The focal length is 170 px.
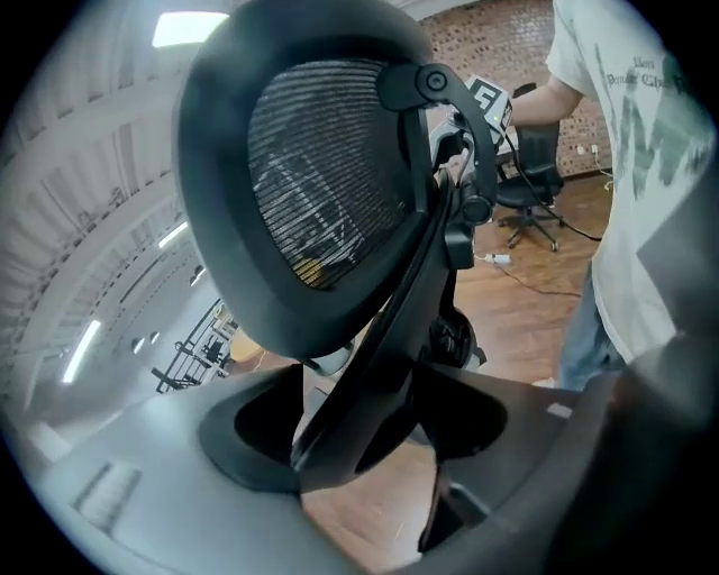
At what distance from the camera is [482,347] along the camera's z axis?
3.035 feet

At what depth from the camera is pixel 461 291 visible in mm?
1319

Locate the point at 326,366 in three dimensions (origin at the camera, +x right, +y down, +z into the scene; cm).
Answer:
(-33.3, 82.0, 154.6)

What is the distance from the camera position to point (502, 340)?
2.811 ft

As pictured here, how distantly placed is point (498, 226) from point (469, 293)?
92.4 centimetres

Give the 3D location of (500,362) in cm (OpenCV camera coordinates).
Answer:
(83.8, 47.5, 79.1)

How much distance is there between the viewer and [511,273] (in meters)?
1.073

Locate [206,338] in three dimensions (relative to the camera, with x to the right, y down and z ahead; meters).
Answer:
(-3.392, 1.225, 2.874)

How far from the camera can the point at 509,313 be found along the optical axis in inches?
36.37

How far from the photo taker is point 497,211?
160.8 centimetres

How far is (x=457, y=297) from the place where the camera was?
1.303m

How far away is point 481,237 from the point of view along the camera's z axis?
60.87 inches

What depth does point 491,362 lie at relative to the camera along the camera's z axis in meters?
0.827
